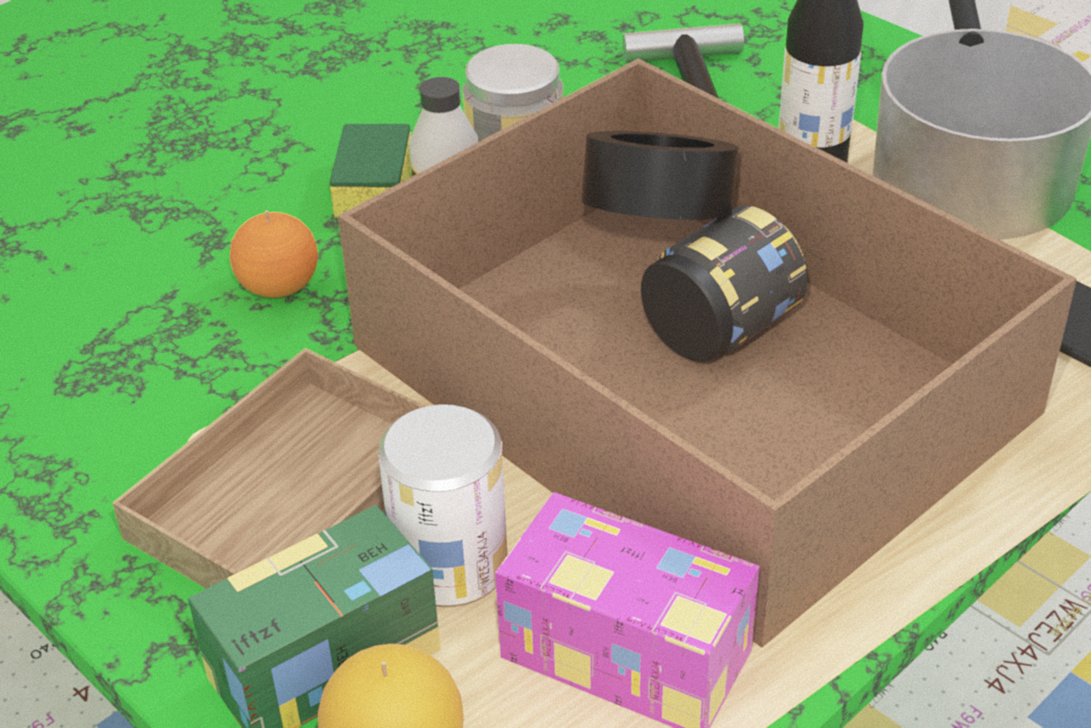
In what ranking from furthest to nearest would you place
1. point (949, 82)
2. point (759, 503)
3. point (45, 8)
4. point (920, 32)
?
1. point (920, 32)
2. point (45, 8)
3. point (949, 82)
4. point (759, 503)

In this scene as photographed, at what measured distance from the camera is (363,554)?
37.57 inches

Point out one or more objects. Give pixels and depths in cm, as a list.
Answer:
- tray [266, 472]: 111.0 cm
- sponge [368, 163]: 133.2 cm

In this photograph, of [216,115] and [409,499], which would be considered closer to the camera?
[409,499]

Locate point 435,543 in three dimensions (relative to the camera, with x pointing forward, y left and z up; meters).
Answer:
(0.978, 0.066, -0.108)

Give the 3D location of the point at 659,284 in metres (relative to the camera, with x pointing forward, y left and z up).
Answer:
(1.163, -0.081, 0.057)

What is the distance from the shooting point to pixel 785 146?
1.201 metres

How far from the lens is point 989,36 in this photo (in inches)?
53.49

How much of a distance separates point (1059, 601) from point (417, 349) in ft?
3.507

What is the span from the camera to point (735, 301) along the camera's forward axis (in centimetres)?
113.6

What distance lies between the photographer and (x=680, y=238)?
1302 millimetres

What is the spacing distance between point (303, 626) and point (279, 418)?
0.265 metres

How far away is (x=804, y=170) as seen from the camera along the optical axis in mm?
1198

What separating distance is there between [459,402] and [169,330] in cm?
25.4

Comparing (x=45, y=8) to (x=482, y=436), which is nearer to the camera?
(x=482, y=436)

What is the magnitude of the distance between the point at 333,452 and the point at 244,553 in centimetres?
10.5

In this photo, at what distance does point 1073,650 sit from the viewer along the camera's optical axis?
1848mm

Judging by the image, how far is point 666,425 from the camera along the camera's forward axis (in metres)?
1.136
